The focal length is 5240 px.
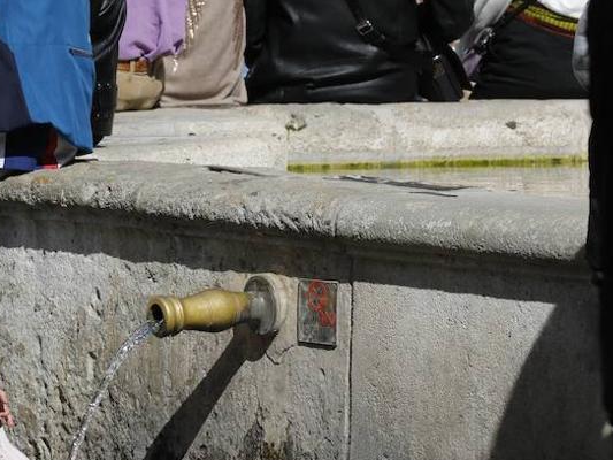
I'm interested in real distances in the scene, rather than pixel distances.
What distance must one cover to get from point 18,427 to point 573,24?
301 cm

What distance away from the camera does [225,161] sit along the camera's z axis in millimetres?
15336

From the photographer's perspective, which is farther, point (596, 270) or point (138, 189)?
point (138, 189)

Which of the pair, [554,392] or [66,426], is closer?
[554,392]

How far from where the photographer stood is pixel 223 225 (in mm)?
12415

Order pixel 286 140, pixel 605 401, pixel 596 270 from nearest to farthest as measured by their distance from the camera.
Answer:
1. pixel 605 401
2. pixel 596 270
3. pixel 286 140

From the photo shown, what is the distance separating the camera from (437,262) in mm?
11353

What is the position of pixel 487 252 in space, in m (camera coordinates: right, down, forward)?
(0.38, 0.05, 11.04)

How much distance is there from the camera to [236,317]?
479 inches

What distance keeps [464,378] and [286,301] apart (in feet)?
2.88

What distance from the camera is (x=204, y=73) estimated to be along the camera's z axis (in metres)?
16.4

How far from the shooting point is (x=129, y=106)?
1592 cm

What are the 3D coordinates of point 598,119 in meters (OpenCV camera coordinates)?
(0.38, -0.14, 6.81)

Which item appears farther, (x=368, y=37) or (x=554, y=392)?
(x=368, y=37)

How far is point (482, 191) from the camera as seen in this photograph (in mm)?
11974

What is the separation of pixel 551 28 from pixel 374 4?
551 mm

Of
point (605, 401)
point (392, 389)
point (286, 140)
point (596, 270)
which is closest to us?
point (605, 401)

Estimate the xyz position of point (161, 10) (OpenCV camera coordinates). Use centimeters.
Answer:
(-43, -65, 1564)

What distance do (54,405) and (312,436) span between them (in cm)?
162

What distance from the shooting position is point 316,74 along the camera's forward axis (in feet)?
54.0

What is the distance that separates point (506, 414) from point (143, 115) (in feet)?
15.4

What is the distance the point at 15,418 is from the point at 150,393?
897 millimetres

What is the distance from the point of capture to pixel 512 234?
10.9 m
